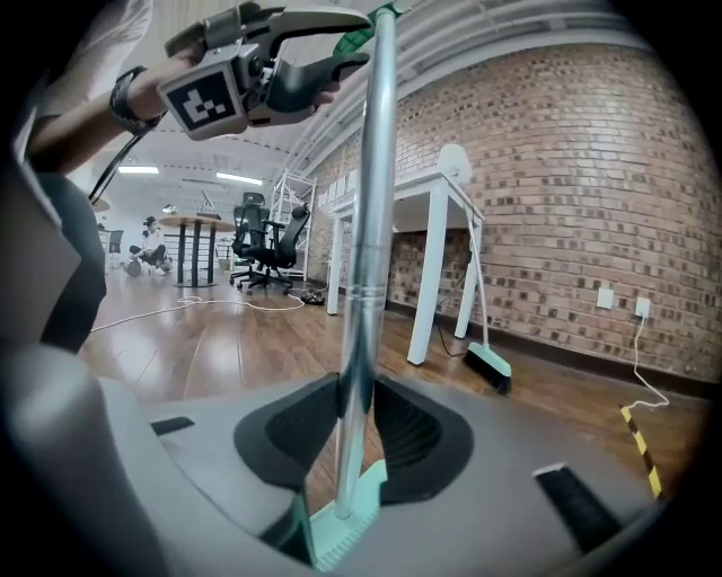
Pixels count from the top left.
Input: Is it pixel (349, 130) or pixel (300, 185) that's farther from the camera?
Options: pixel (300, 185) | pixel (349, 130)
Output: pixel (300, 185)
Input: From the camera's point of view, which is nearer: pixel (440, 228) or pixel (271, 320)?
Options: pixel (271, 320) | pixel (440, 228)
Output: pixel (440, 228)
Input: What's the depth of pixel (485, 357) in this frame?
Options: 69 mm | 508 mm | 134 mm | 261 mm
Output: 508 mm
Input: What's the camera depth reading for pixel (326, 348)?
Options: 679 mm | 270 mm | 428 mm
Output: 679 mm
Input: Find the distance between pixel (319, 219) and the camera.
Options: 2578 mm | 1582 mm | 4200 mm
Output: 2578 mm
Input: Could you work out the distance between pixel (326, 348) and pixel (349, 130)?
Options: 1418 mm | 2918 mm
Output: 2918 mm
